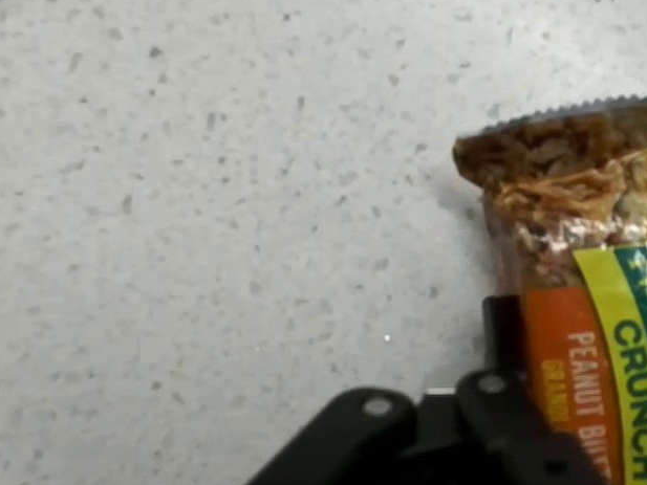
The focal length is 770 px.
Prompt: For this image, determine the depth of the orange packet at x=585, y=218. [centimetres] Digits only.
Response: 15.4

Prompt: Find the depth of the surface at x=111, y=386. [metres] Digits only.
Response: 0.190

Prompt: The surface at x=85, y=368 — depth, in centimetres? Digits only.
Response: 19.1

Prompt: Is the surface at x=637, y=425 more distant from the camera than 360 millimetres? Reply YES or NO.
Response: NO

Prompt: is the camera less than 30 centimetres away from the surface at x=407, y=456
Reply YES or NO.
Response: YES

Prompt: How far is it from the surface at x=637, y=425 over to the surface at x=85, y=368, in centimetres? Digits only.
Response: 12.6

